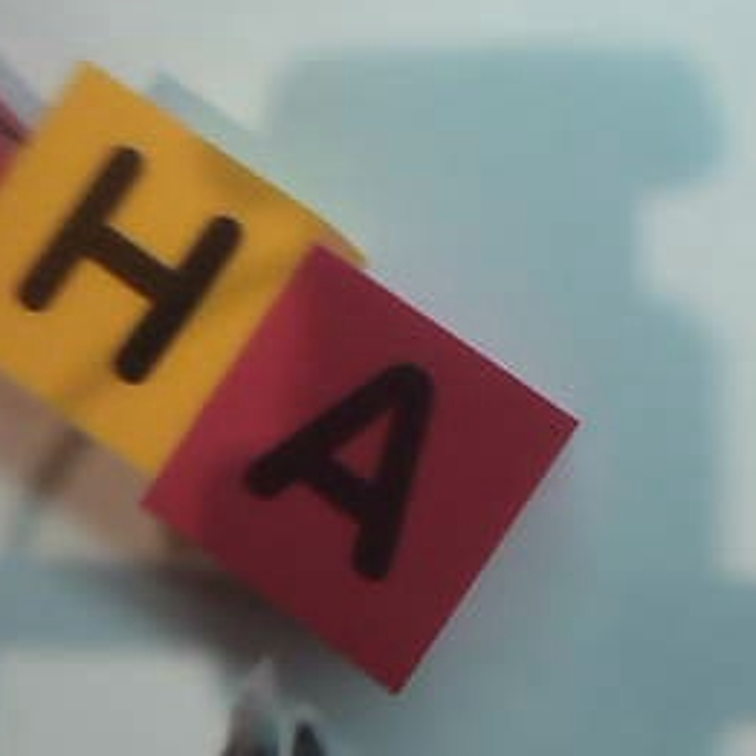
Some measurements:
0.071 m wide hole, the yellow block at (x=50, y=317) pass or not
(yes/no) yes
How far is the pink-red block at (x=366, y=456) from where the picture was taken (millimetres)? 206 mm
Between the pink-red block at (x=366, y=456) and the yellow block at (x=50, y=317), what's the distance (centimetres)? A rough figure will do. 6 cm
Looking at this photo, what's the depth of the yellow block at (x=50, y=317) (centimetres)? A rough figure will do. 21 cm
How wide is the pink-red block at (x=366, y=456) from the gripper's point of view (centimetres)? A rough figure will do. 5 cm
